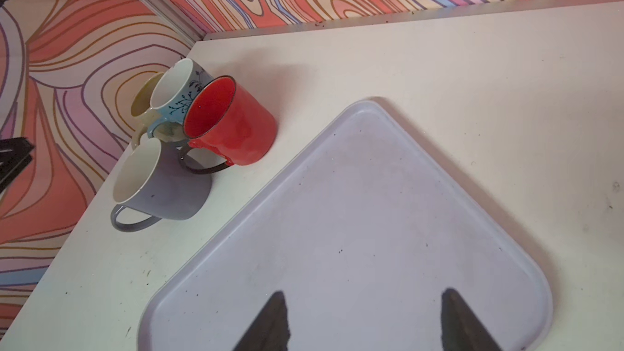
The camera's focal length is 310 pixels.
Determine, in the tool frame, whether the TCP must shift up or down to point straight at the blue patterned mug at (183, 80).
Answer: Down.
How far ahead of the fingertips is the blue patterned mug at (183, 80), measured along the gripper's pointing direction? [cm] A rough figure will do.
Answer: ~37 cm.
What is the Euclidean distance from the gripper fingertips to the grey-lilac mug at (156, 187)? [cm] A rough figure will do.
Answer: ~38 cm.
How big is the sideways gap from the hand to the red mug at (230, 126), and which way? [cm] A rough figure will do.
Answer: 15 cm to the left.
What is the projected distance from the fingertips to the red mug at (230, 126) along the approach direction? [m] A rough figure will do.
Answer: ~0.27 m.
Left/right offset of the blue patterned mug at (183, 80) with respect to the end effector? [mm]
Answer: 244 mm to the left.
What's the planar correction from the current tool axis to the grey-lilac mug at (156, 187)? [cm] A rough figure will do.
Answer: 25 cm to the left / 14 cm down.
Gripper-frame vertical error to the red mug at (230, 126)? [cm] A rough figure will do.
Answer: 8 cm down.
